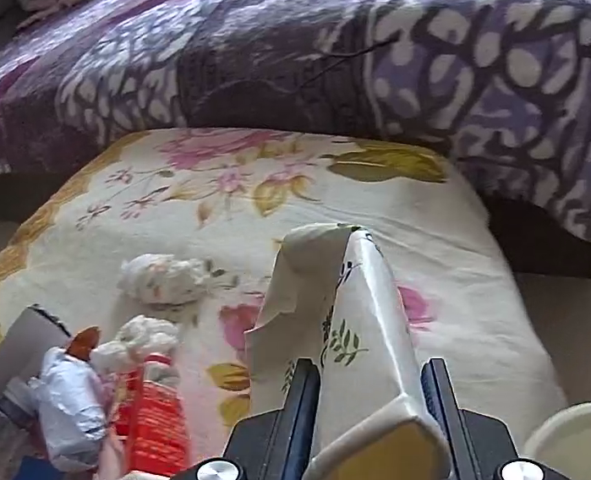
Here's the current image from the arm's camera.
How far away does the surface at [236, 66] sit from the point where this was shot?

58.3 cm.

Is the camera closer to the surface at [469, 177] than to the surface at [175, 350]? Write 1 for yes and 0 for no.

0

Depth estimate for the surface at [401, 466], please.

Close to 7.7 cm.

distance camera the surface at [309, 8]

Somewhere near 56.0 cm.

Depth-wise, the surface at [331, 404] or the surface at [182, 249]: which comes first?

The surface at [331, 404] is nearer.

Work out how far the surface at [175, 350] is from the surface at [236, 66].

35.1 cm or so.

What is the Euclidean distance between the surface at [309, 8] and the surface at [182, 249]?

31.7 cm or so.

